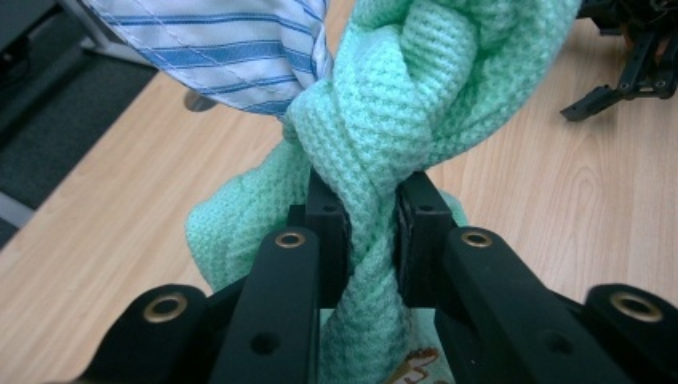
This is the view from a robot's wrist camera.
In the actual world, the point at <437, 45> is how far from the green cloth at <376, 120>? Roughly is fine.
23 mm

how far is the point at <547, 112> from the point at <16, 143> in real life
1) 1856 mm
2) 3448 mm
1)

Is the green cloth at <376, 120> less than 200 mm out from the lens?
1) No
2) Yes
2)

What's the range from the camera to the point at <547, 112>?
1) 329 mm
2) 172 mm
1)

